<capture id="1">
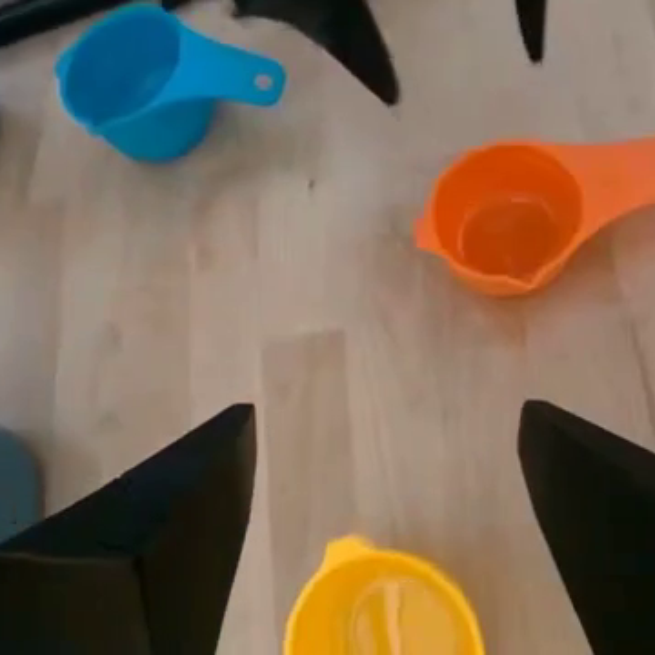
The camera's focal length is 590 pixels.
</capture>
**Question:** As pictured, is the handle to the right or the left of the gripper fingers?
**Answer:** Right

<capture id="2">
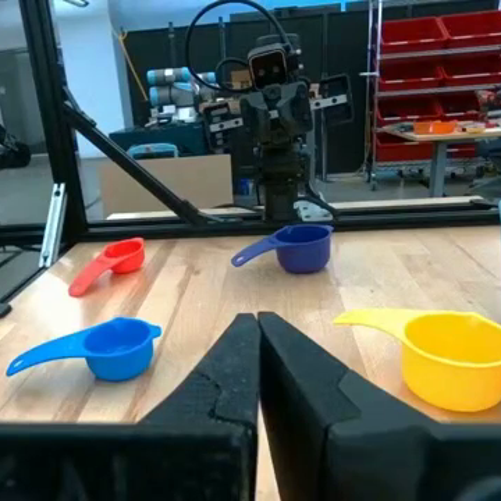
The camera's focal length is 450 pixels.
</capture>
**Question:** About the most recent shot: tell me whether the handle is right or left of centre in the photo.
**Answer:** Left

